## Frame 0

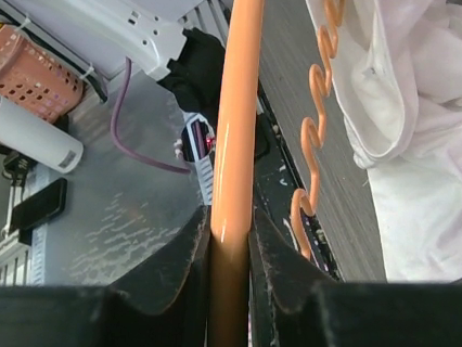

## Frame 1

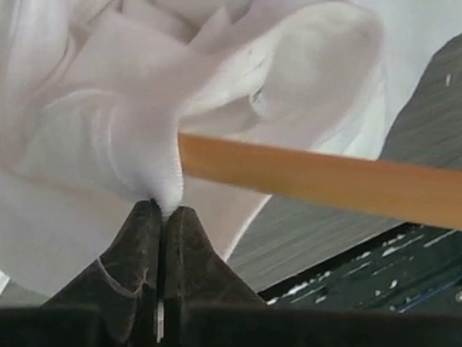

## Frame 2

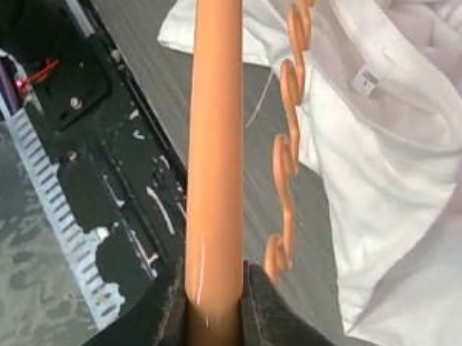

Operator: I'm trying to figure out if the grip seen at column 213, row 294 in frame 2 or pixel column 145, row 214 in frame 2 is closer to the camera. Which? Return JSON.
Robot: {"answer": "grip seen at column 213, row 294 in frame 2"}
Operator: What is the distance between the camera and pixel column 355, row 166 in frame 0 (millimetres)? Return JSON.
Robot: {"answer_mm": 491}
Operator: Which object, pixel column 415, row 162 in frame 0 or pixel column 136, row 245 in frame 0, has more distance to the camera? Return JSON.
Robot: {"answer": "pixel column 136, row 245 in frame 0"}
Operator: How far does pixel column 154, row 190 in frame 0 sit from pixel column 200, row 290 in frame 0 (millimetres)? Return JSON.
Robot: {"answer_mm": 588}
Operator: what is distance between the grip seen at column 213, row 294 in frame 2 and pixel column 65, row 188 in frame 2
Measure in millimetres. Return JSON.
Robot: {"answer_mm": 462}
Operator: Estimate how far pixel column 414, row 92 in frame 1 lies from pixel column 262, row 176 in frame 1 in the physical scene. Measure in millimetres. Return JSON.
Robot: {"answer_mm": 311}
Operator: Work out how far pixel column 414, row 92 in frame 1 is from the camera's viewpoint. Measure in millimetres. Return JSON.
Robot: {"answer_mm": 425}
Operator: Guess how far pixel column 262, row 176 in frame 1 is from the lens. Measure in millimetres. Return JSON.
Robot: {"answer_mm": 147}
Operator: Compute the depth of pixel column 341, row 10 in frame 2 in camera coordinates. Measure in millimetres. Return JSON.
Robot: {"answer_mm": 354}
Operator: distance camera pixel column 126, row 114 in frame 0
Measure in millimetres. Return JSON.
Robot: {"answer_mm": 806}
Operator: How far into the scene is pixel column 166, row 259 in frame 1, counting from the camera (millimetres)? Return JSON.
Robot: {"answer_mm": 104}
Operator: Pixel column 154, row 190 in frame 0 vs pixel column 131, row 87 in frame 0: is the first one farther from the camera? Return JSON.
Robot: {"answer": false}
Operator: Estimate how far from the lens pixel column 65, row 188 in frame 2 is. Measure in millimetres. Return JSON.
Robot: {"answer_mm": 554}
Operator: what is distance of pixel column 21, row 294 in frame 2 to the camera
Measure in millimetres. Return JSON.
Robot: {"answer_mm": 548}
